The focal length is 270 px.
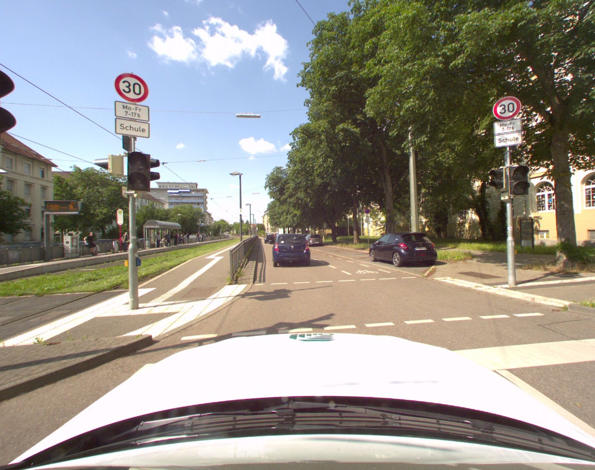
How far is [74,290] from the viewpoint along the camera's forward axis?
8053mm

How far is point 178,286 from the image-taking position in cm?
813

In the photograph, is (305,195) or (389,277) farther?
(305,195)

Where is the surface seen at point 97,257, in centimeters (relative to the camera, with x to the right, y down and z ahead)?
(-1241, 136, 1762)

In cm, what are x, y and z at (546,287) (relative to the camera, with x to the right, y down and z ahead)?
(610, 127, 645)

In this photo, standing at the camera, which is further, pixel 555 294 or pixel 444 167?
pixel 444 167

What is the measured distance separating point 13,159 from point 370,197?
55.3 m

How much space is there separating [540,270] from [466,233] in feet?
106

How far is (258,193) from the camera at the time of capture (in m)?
45.2

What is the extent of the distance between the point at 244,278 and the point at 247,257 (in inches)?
234

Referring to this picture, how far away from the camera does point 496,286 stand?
6.79 meters

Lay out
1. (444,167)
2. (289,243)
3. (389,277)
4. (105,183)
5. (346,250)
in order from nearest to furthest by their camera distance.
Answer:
(389,277) < (289,243) < (444,167) < (346,250) < (105,183)

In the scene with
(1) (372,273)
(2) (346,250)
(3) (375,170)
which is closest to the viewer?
(1) (372,273)

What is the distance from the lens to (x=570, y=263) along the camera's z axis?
8.38 meters

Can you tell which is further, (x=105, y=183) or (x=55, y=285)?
(x=105, y=183)

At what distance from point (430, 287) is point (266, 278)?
16.1 ft

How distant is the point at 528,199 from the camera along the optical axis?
2121cm

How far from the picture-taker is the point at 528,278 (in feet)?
24.5

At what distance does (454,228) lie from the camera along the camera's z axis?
38.9 metres

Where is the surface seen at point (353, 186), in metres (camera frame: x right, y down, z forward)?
(5.69, -4.90, 27.37)

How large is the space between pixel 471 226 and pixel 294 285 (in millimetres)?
36553

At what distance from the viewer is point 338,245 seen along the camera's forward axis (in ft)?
98.2

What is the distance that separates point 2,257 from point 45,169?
50353 millimetres
